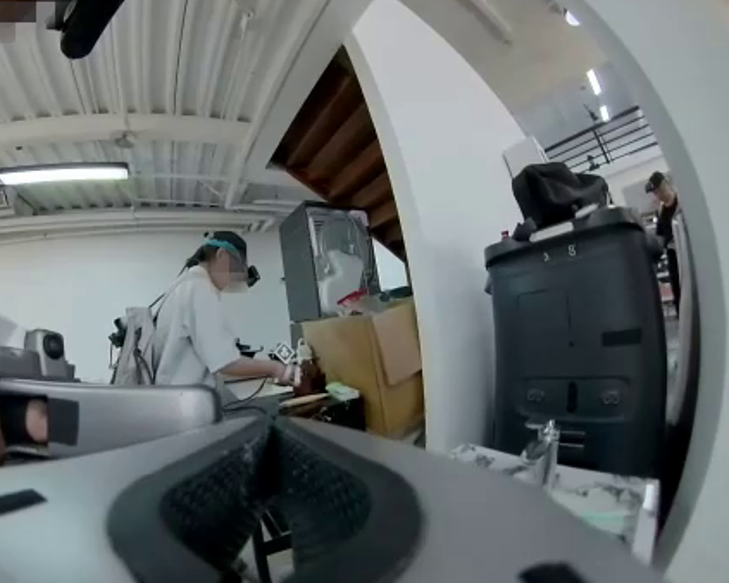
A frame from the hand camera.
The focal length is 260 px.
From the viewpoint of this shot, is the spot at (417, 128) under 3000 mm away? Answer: yes
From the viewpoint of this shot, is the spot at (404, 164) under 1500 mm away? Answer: yes
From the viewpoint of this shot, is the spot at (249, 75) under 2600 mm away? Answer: yes
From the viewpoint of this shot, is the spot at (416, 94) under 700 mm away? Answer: no
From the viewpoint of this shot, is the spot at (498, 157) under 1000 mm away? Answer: no
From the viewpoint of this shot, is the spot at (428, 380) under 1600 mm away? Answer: yes
